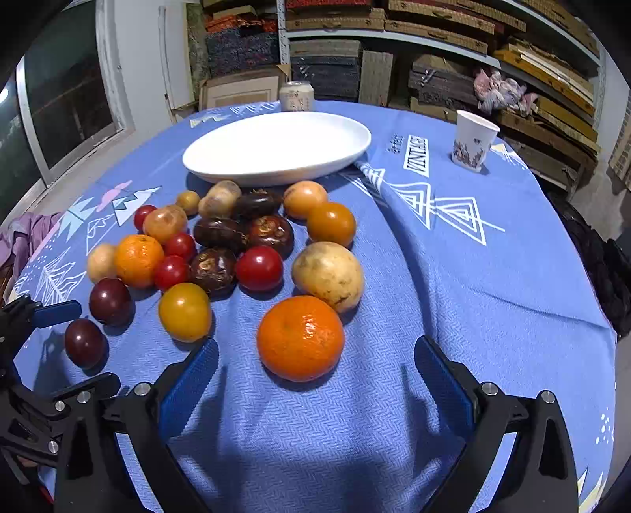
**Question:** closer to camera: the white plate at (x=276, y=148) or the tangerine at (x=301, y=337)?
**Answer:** the tangerine

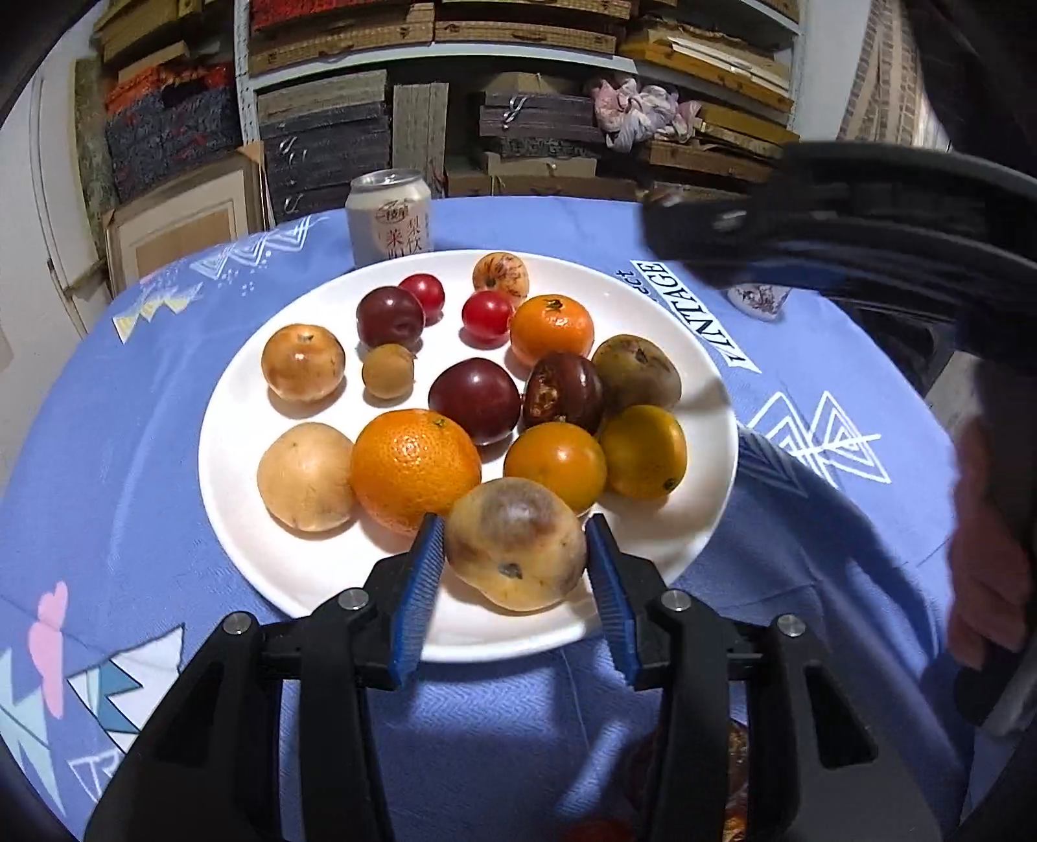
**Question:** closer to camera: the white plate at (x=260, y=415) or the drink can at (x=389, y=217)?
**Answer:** the white plate

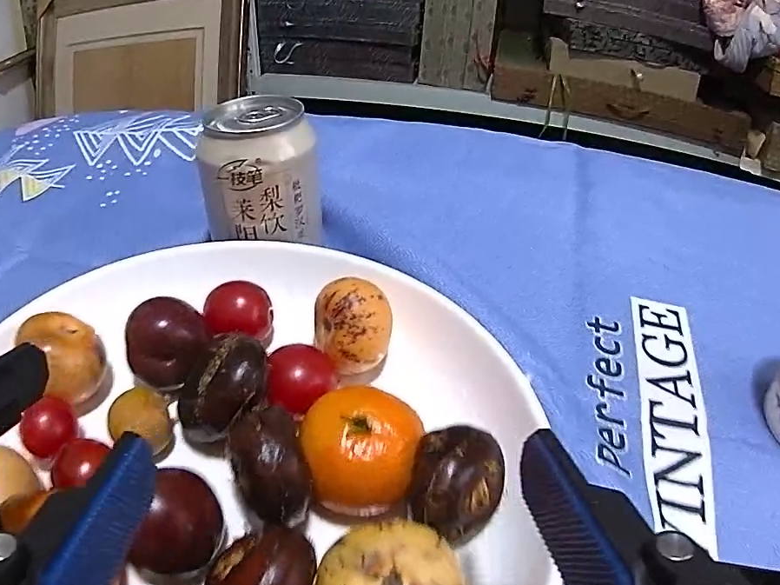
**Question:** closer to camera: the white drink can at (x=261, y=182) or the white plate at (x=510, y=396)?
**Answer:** the white plate

